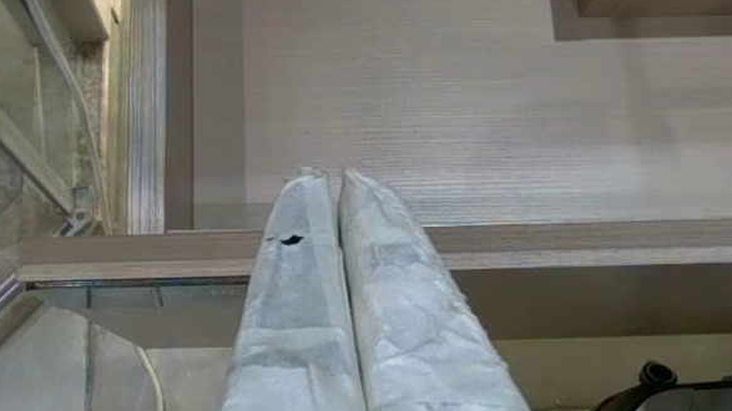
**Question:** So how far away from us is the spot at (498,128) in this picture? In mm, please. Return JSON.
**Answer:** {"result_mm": 523}

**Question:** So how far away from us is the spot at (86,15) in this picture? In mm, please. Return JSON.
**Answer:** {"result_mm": 714}

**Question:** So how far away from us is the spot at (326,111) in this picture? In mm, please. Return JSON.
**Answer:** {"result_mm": 515}

